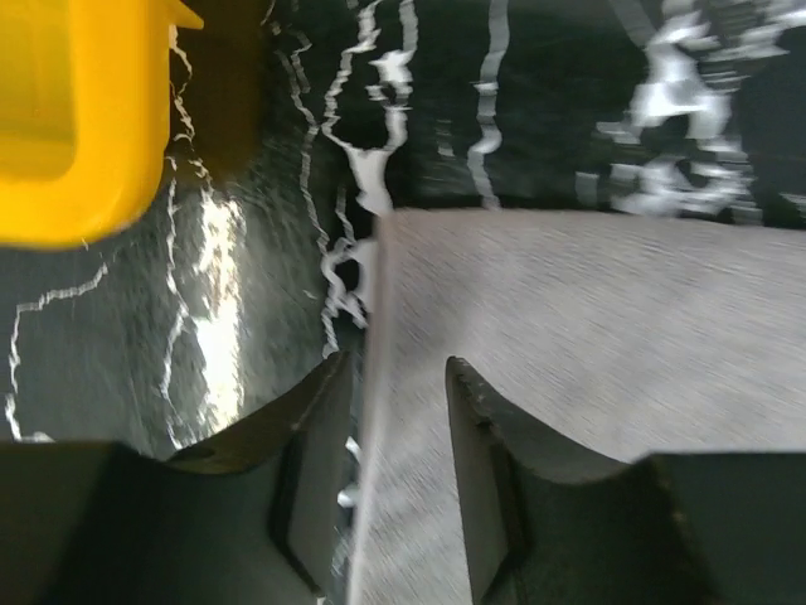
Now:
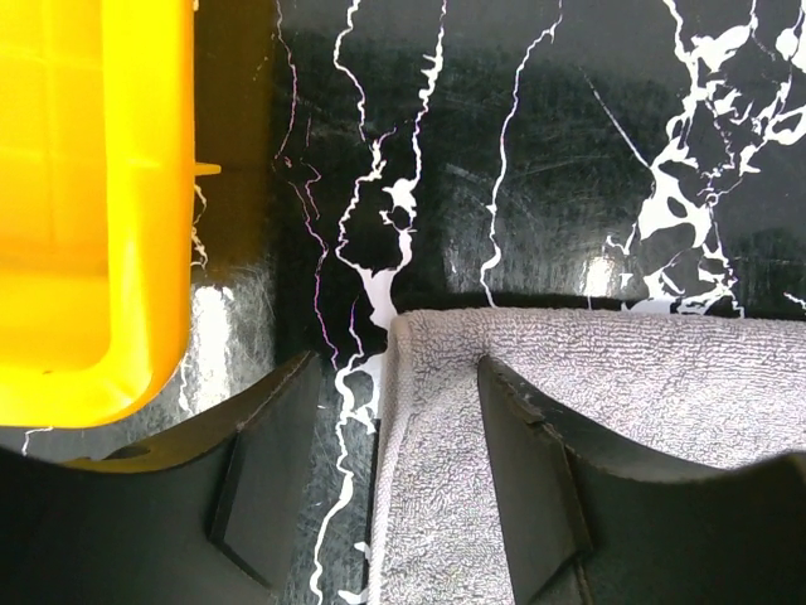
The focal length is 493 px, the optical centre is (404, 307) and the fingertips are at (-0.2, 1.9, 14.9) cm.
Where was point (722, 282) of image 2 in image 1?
[738, 180]
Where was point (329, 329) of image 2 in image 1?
[319, 213]
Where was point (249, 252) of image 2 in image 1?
[237, 127]
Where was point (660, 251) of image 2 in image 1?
[668, 142]
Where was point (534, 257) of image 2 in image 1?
[532, 143]
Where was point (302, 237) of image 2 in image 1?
[290, 111]
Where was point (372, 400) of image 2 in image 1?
[362, 290]
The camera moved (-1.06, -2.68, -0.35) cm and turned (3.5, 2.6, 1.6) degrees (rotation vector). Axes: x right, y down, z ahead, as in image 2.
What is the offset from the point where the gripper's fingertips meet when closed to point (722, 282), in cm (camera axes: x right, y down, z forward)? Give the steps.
In image 1: (738, 180)
Lens distortion: small
With the camera's turn undone = (738, 180) rotated by (-3.5, -2.6, -1.6) degrees = (699, 206)
Shift in y = 206 - 282 = -76 px
Pixels from centre = 206 - 307 = -101 px
Depth = (focal length × move down - pixels from centre × move ahead) / shift = (493 × (-2.68) - (-101) × (-0.35)) / (-76) = (-1321.24 - 35.35) / (-76) = -1356.59 / (-76) = 17.8 cm
Right of the camera ≈ 11.6 cm
Down from the camera ≈ -0.9 cm
Offset = (right, down, depth) - fingertips = (11.6, -0.9, 17.8) - (-0.2, 1.9, 14.9) = (11.8, -2.8, 2.9) cm
Is that point where the fingertips would close? no
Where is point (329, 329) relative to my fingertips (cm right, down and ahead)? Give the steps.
In image 1: (319, 213)
Lens distortion: small
With the camera's turn undone = (319, 213) rotated by (-3.5, -2.6, -1.6) degrees = (295, 246)
Shift in y = 246 - 329 = -83 px
Pixels from centre = 246 - 307 = -61 px
Depth = (focal length × move down - pixels from centre × move ahead) / shift = (493 × (-2.68) - (-61) × (-0.35)) / (-83) = (-1321.24 - 21.35) / (-83) = -1342.59 / (-83) = 16.2 cm
Right of the camera = (x - centre x) × depth / focal length = (329 - 404) × 16.2 / 493 = -2.5 cm
Down from the camera = (y - centre y) × depth / focal length = (329 - 307) × 16.2 / 493 = 0.7 cm
Offset = (right, down, depth) - fingertips = (-2.5, 0.7, 16.2) - (-0.2, 1.9, 14.9) = (-2.3, -1.2, 1.3) cm
Is that point where the fingertips would close? no
